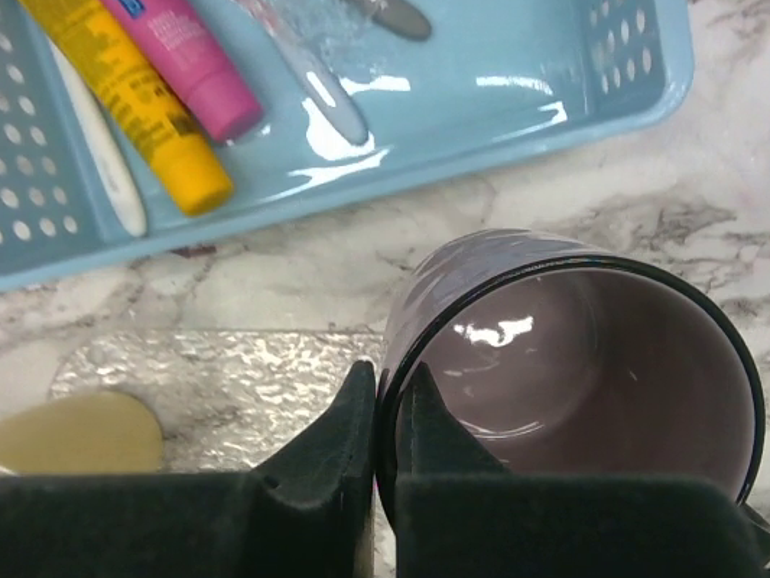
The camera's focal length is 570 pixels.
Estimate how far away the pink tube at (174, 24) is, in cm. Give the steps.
Real size ~ 2.9 cm
Opposite edges: (143, 50), (192, 10)
Size in the image = sqrt((192 - 143)**2 + (50 - 10)**2) = 63 px
Depth = focal length * real size / size in the image = 570 * 2.9 / 63 = 26.2 cm
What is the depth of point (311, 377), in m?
0.32
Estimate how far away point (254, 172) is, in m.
0.29
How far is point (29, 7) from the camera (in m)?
0.27
